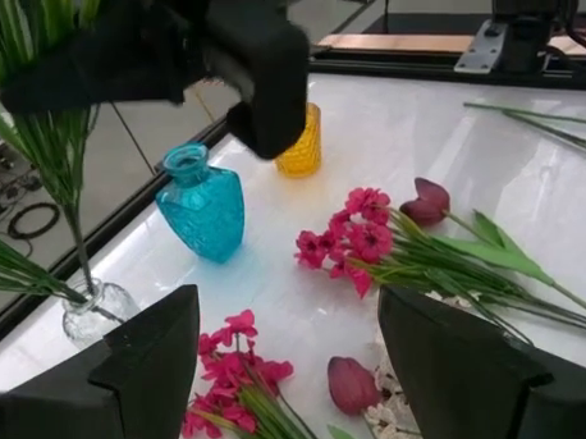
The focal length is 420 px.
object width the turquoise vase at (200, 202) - 86 mm.
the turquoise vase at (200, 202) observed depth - 409 mm.
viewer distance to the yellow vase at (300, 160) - 547 mm.
